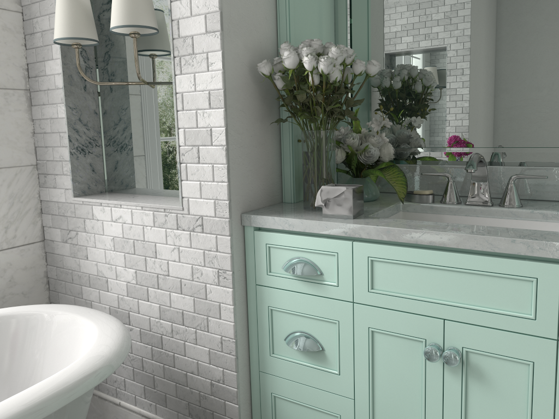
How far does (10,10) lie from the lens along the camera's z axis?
7.43ft

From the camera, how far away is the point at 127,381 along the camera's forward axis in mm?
2232

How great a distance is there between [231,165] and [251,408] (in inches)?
39.1

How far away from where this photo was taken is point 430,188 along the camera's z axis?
84.5 inches

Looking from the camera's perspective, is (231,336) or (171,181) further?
(171,181)

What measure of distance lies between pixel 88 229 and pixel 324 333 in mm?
1215

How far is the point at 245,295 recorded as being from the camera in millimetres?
1884

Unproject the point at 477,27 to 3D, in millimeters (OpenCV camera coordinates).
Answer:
(809, -662, 1972)

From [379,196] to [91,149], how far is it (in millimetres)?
1381

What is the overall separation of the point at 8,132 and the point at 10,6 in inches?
23.2

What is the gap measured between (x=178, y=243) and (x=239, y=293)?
0.32m

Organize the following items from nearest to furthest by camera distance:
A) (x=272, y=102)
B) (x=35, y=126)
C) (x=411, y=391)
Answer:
1. (x=411, y=391)
2. (x=272, y=102)
3. (x=35, y=126)

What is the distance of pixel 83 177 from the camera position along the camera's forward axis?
7.59 ft

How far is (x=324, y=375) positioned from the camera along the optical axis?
68.1 inches

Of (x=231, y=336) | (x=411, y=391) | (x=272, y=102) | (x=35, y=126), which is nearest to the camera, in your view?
(x=411, y=391)

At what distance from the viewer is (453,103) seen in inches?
81.2

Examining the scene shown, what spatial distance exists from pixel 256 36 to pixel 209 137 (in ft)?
1.46

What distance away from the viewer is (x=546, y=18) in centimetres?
184

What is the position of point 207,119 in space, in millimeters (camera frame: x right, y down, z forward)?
(-263, -255, 1774)

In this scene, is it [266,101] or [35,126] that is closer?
[266,101]

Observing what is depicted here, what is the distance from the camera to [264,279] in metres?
1.82

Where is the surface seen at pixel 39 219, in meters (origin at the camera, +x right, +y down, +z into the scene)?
(-1.21, 0.15, 2.43)

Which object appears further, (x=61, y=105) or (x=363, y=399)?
(x=61, y=105)
